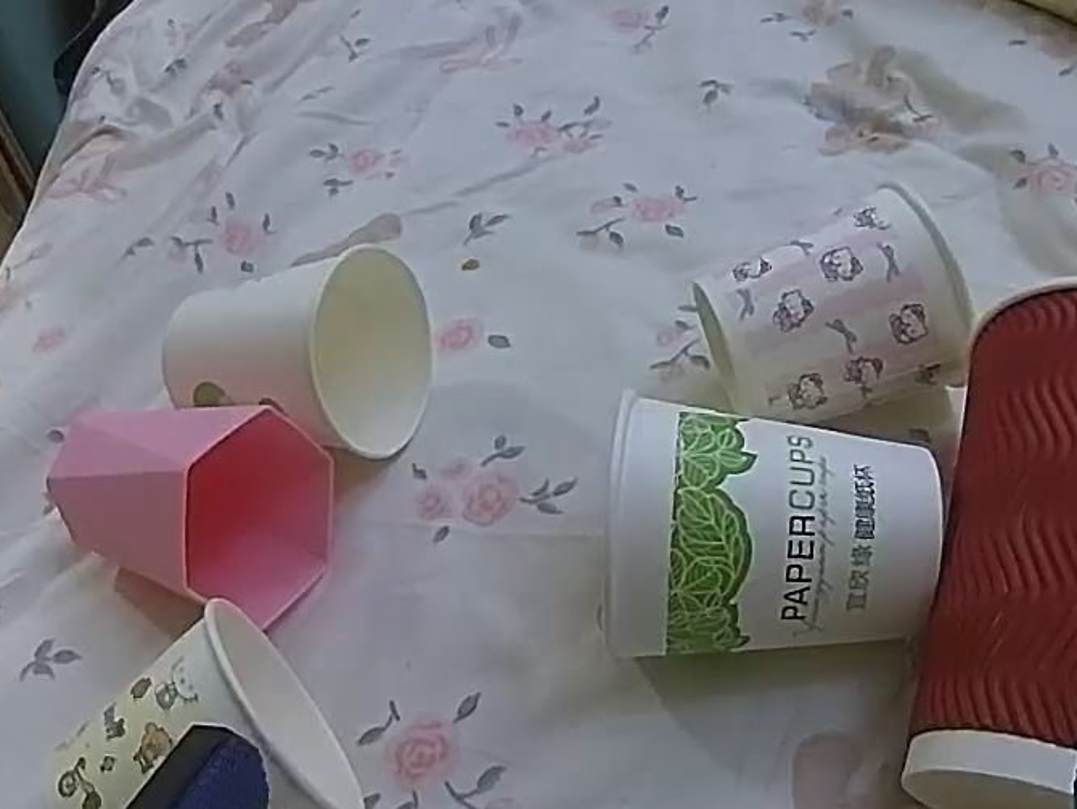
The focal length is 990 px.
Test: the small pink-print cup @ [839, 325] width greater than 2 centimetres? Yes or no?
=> Yes
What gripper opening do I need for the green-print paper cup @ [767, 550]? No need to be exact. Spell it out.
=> Six centimetres
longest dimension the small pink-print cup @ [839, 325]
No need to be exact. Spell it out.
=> Eight centimetres
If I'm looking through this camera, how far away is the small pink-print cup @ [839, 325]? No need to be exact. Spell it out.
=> Twenty-eight centimetres
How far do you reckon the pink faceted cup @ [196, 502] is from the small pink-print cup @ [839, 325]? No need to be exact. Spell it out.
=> Nineteen centimetres
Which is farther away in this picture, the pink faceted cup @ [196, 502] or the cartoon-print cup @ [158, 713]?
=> The pink faceted cup
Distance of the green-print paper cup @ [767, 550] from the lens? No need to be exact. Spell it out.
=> Twenty-four centimetres
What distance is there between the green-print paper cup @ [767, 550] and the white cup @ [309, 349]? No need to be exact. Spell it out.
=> Fifteen centimetres
